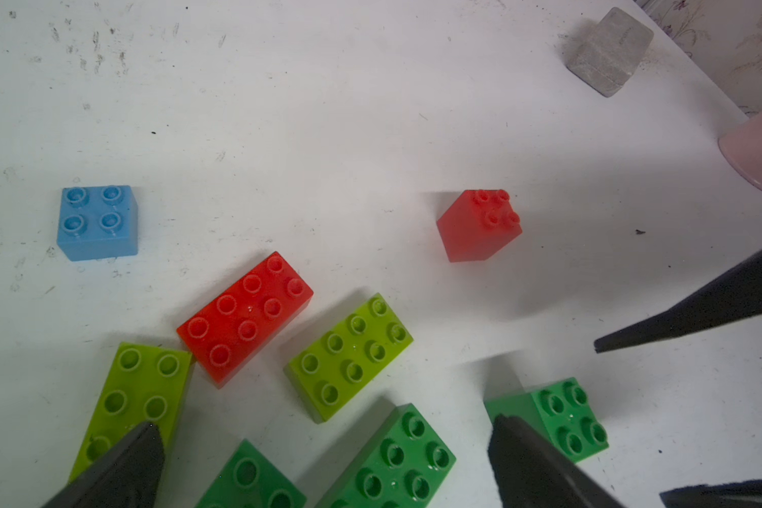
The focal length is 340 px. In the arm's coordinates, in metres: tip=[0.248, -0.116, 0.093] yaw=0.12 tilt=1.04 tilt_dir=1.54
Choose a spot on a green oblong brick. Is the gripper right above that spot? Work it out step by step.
Green oblong brick: at (385, 475)
Spot straight below the gripper: (290, 450)
Offset right in the image ≈ 0.041 m
Offset up in the image ≈ -0.010 m
Image right, in the arm's axes = (cos(yaw), sin(yaw)) = (cos(0.12), sin(0.12)) = (0.993, 0.120)
Image up, in the arm's axes = (-sin(yaw), cos(yaw)) = (-0.120, 0.993)
Move = offset right × image right + offset up × image up = 0.041 × (0.993, 0.120) + (-0.010) × (-0.120, 0.993) = (0.042, -0.005) m
New position = tip + move = (0.248, -0.116) + (0.042, -0.005) = (0.290, -0.121) m
Length of the move = √(0.042² + (-0.005)²) = 0.042 m
Lined up (within 0.02 m)? 0.042 ≥ 0.02, so no
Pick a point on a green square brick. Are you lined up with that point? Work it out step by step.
Green square brick: at (245, 498)
Spot straight below the gripper: (290, 450)
Offset right in the image ≈ -0.021 m
Offset up in the image ≈ -0.015 m
Image right, in the arm's axes = (cos(yaw), sin(yaw)) = (cos(0.12), sin(0.12)) = (0.993, 0.120)
Image up, in the arm's axes = (-sin(yaw), cos(yaw)) = (-0.120, 0.993)
Move = offset right × image right + offset up × image up = -0.021 × (0.993, 0.120) + (-0.015) × (-0.120, 0.993) = (-0.019, -0.017) m
New position = tip + move = (0.248, -0.116) + (-0.019, -0.017) = (0.229, -0.133) m
Length of the move = √((-0.019)² + (-0.017)²) = 0.025 m
Lined up (within 0.02 m)? 0.025 ≥ 0.02, so no
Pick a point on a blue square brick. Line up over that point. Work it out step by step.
Blue square brick: at (97, 223)
Spot straight below the gripper: (290, 450)
Offset right in the image ≈ -0.107 m
Offset up in the image ≈ 0.093 m
Image right, in the arm's axes = (cos(yaw), sin(yaw)) = (cos(0.12), sin(0.12)) = (0.993, 0.120)
Image up, in the arm's axes = (-sin(yaw), cos(yaw)) = (-0.120, 0.993)
Move = offset right × image right + offset up × image up = -0.107 × (0.993, 0.120) + 0.093 × (-0.120, 0.993) = (-0.117, 0.080) m
New position = tip + move = (0.248, -0.116) + (-0.117, 0.080) = (0.131, -0.036) m
Length of the move = √((-0.117)² + 0.080²) = 0.142 m
Already lined up (within 0.02 m)? 0.142 ≥ 0.02, so no
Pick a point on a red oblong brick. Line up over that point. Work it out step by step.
Red oblong brick: at (245, 318)
Spot straight below the gripper: (290, 450)
Offset right in the image ≈ -0.029 m
Offset up in the image ≈ 0.054 m
Image right, in the arm's axes = (cos(yaw), sin(yaw)) = (cos(0.12), sin(0.12)) = (0.993, 0.120)
Image up, in the arm's axes = (-sin(yaw), cos(yaw)) = (-0.120, 0.993)
Move = offset right × image right + offset up × image up = -0.029 × (0.993, 0.120) + 0.054 × (-0.120, 0.993) = (-0.035, 0.050) m
New position = tip + move = (0.248, -0.116) + (-0.035, 0.050) = (0.213, -0.066) m
Length of the move = √((-0.035)² + 0.050²) = 0.061 m
Already lined up (within 0.02 m)? 0.061 ≥ 0.02, so no
